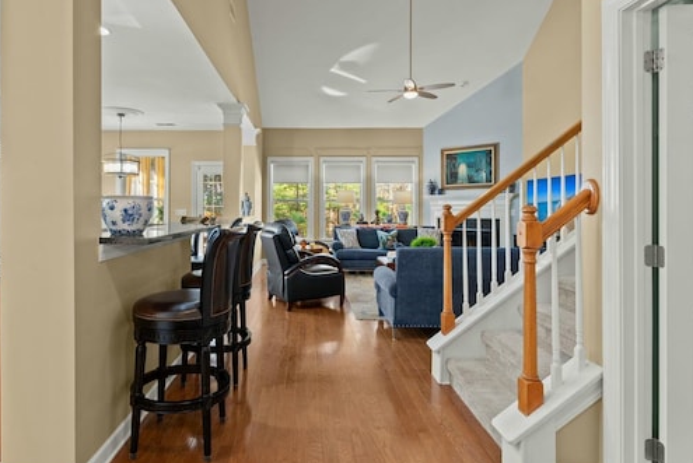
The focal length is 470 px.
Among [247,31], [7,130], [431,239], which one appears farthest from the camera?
[247,31]

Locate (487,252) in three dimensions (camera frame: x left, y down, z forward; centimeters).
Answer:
(-125, 19, 434)

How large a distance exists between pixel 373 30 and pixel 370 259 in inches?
146

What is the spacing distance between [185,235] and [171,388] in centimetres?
102

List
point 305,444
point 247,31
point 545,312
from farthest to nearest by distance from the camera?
point 247,31 > point 545,312 > point 305,444

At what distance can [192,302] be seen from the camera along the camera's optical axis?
235cm

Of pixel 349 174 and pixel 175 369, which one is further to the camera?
pixel 349 174

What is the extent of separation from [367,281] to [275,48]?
4019 millimetres

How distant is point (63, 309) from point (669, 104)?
8.25 ft

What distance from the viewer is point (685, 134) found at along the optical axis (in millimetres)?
1877

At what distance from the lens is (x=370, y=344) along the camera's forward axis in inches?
167

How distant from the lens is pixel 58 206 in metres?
1.84

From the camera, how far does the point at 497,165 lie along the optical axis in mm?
8663

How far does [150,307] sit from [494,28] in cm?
675

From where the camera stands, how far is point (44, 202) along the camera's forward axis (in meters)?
1.83

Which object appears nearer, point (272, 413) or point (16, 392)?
point (16, 392)

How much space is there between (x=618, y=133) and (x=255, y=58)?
263 inches

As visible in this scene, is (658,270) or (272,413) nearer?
(658,270)

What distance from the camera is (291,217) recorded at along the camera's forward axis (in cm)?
1026

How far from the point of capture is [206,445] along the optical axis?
2200mm

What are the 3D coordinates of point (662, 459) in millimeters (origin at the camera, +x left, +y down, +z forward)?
(-1218, 884, 1958)

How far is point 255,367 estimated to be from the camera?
3543 mm

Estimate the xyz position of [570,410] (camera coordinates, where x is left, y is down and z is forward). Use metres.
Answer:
(-0.94, 0.76, 2.10)
